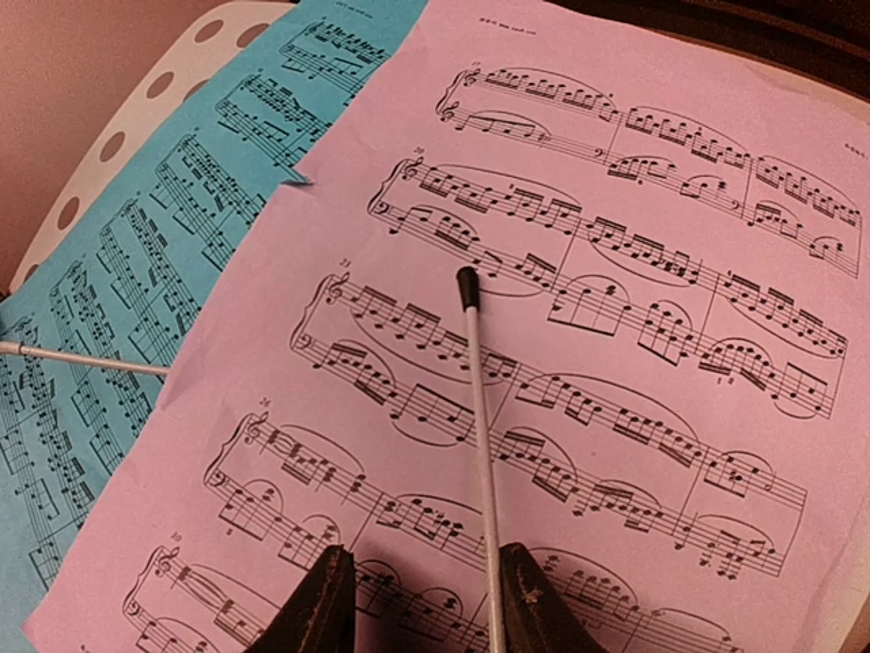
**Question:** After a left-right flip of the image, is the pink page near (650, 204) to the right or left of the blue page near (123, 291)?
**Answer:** Left

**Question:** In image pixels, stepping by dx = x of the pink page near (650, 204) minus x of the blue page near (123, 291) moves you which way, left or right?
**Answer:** Right

